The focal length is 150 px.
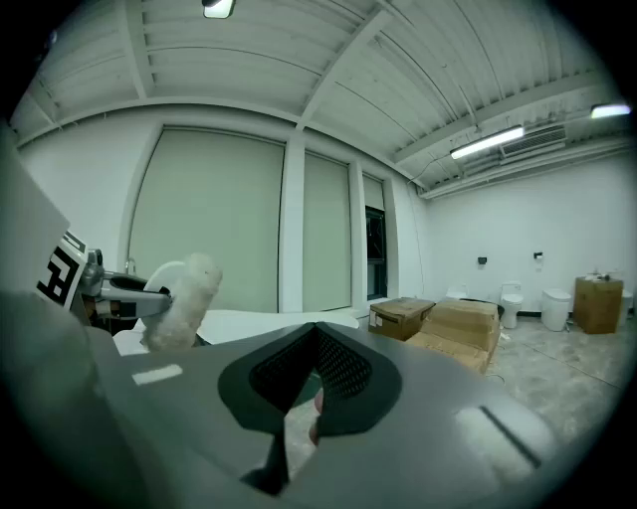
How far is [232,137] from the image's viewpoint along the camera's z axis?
1.338 m

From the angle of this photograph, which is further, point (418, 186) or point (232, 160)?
point (418, 186)

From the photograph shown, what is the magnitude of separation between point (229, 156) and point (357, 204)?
5.406 ft

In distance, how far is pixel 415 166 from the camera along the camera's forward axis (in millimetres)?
2231

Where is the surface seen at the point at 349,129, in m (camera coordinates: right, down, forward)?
(0.425, -1.628, 1.660)

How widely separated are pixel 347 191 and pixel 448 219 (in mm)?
2271

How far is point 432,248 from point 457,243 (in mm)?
529

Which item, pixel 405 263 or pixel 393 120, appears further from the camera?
pixel 405 263

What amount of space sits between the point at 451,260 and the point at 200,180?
408.2 cm

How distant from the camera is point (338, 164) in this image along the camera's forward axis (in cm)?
199.4

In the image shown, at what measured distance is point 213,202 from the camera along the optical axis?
4.106ft

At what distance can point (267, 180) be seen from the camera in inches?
59.59

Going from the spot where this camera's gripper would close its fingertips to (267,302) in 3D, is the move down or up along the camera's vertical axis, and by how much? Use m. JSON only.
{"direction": "down", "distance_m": 0.471}

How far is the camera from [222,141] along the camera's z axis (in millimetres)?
1286

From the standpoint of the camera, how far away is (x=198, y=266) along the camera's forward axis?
0.177 meters

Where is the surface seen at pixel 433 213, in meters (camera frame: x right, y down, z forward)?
(2.494, -0.821, 2.722)

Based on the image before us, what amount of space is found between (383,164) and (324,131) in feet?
3.922

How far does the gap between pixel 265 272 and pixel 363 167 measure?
2.058 m

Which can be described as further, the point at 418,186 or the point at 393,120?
the point at 418,186

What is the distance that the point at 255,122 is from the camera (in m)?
1.288

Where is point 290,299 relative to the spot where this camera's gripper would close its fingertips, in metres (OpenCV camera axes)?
(-0.263, 0.418, 1.288)

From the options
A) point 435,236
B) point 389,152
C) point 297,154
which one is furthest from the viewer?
point 435,236

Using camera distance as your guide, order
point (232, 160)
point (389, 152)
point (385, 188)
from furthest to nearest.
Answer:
point (385, 188) > point (389, 152) > point (232, 160)

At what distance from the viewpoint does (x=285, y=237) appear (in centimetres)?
142.4

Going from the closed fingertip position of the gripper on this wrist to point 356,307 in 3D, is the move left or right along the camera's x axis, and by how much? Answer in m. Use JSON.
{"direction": "right", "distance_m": 0.504}

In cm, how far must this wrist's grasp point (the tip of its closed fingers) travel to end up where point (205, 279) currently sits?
16.5

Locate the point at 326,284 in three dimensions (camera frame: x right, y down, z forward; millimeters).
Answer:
(106, 406, 1767)
